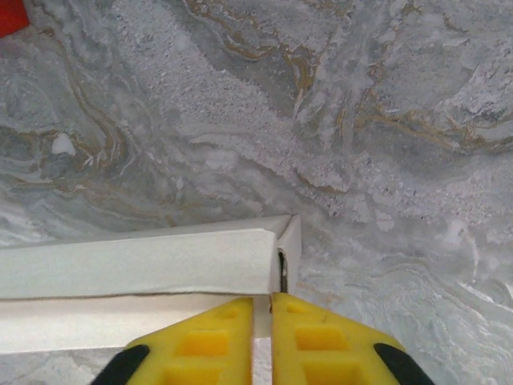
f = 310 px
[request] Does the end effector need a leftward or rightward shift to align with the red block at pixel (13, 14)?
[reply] Left.
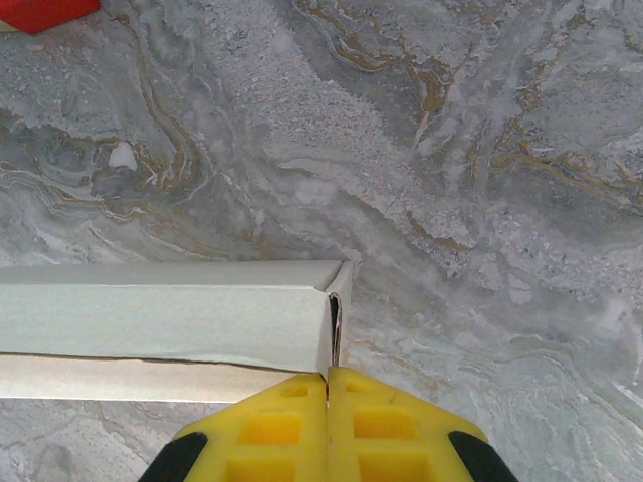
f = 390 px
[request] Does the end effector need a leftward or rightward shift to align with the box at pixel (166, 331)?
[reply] Left.
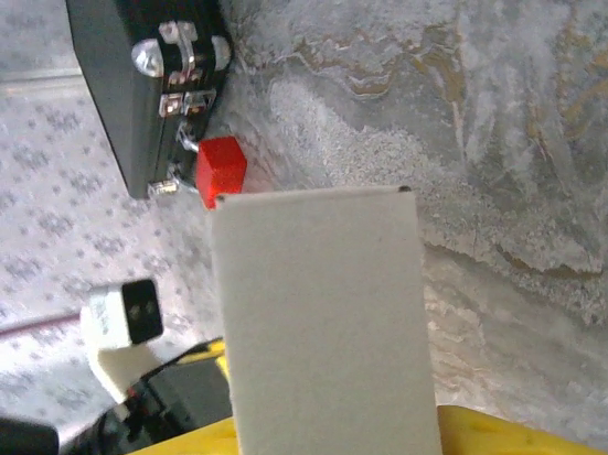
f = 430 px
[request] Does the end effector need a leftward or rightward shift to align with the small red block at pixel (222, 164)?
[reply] Left.
